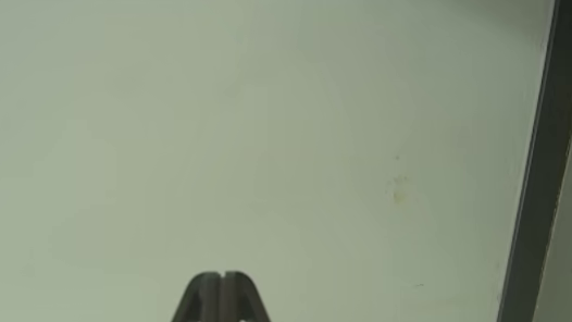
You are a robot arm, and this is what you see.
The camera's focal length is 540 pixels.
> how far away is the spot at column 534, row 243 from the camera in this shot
69.4cm
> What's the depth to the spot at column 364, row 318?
67.5cm
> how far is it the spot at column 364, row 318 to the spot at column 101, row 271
34.0cm
